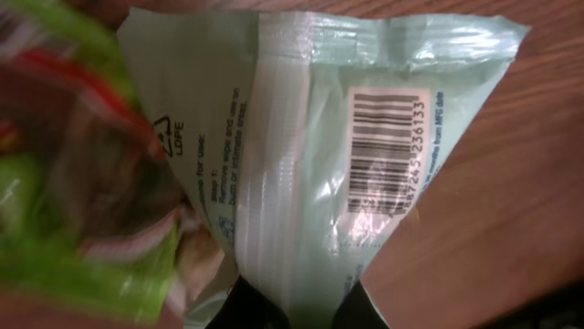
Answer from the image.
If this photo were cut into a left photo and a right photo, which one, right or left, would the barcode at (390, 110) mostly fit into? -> Right.
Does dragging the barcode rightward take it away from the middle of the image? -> Yes.
